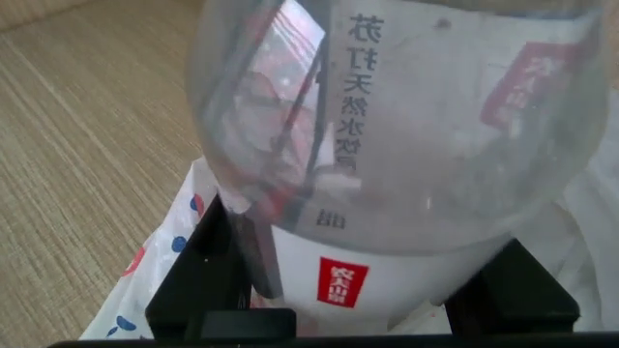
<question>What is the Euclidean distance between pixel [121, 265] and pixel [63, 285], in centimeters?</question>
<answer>About 3.0cm.</answer>
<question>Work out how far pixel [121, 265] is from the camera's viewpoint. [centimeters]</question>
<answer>About 18.4cm.</answer>
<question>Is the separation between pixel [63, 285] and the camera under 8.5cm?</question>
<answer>No.</answer>
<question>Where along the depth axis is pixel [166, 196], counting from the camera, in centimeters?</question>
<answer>About 21.0cm.</answer>
